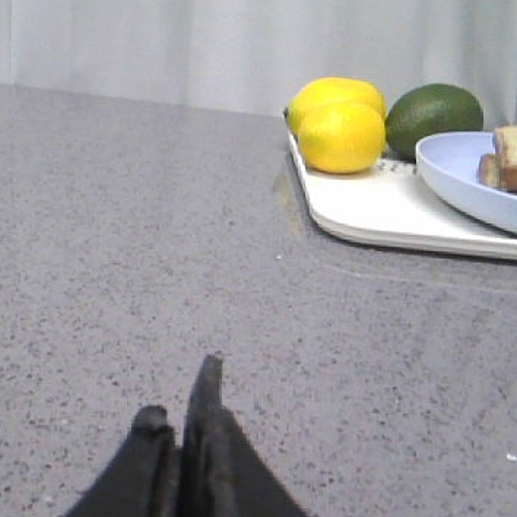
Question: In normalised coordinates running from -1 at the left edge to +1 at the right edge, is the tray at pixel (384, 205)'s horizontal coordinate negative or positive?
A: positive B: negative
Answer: A

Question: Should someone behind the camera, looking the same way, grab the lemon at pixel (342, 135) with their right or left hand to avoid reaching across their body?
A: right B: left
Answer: A

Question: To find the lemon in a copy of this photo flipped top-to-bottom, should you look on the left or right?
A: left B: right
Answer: B

